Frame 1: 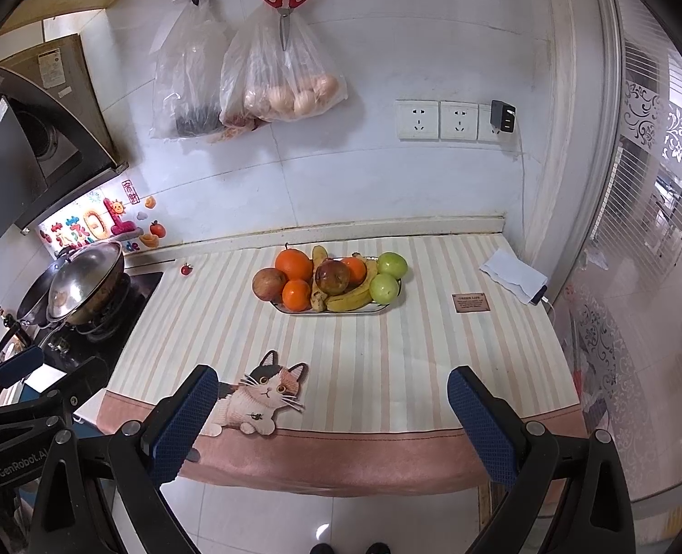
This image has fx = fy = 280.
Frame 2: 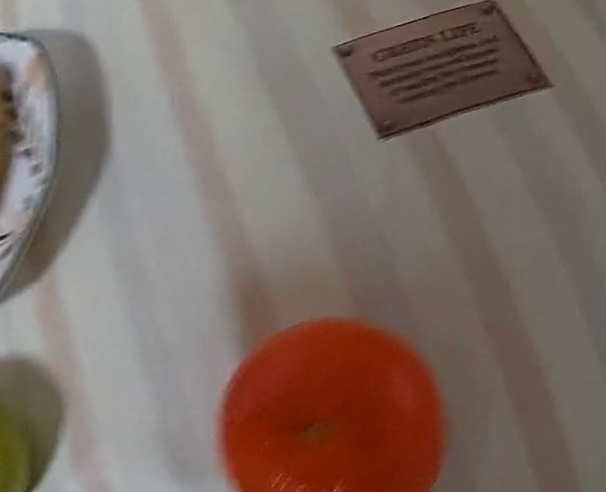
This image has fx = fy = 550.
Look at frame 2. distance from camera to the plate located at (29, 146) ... 22.3 cm
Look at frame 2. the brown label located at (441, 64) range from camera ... 20.8 cm
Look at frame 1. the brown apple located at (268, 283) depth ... 52.2 cm
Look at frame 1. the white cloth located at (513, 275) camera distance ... 53.8 cm
